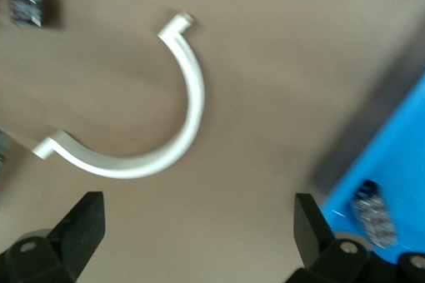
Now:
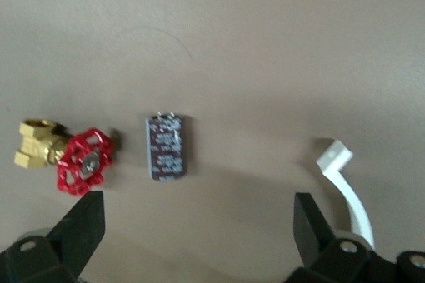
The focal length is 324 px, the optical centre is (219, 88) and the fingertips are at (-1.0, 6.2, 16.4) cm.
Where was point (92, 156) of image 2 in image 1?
out of view
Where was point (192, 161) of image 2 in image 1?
[55, 16]
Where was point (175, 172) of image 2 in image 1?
[33, 21]
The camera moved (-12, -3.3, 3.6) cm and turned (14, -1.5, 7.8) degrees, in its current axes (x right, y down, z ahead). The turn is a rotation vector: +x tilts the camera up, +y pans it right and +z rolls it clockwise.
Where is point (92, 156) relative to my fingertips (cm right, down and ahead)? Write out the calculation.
Same point in image 1: out of view, so can't triangulate
Depth by eye ≈ 23.8 cm
Right of the camera = (x - centre x) × depth / focal length = (92 - 219) × 23.8 / 324 = -9.3 cm
Down from the camera = (y - centre y) × depth / focal length = (156 - 88) × 23.8 / 324 = 5.0 cm
Offset = (right, down, depth) - fingertips = (-9.3, 5.0, 23.8) - (-1.0, 6.2, 16.4) = (-8.3, -1.2, 7.4) cm
Between the fingers? no
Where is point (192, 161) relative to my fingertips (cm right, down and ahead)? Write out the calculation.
Same point in image 1: (55, 16)
Lens distortion: small
With the camera's turn undone = (55, 16) rotated by (-14, 1.5, -7.8) degrees = (65, 118)
Disparity in x = 65 - 192 = -127 px
Pixels from centre = 65 - 219 = -154 px
Depth = (focal length × move right - pixels from centre × move ahead) / disparity = (324 × (-12) - (-154) × 3.6) / (-127) = (-3888 - (-554.4)) / (-127) = -3333.6 / (-127) = 26.2 cm
Right of the camera = (x - centre x) × depth / focal length = (192 - 219) × 26.2 / 324 = -2.2 cm
Down from the camera = (y - centre y) × depth / focal length = (161 - 88) × 26.2 / 324 = 5.9 cm
Offset = (right, down, depth) - fingertips = (-2.2, 5.9, 26.2) - (-1.0, 6.2, 16.4) = (-1.2, -0.3, 9.8) cm
Between the fingers? no
